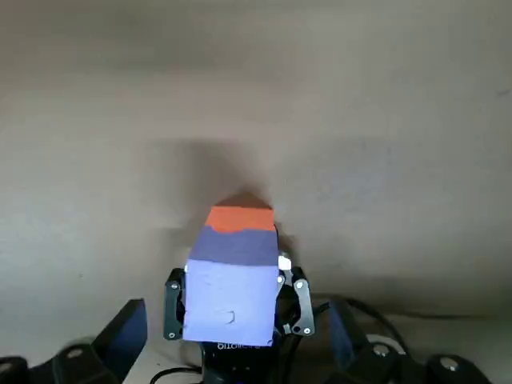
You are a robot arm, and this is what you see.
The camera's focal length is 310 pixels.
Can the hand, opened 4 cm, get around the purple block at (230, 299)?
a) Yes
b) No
b
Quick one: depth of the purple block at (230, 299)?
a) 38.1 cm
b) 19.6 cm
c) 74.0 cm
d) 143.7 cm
b
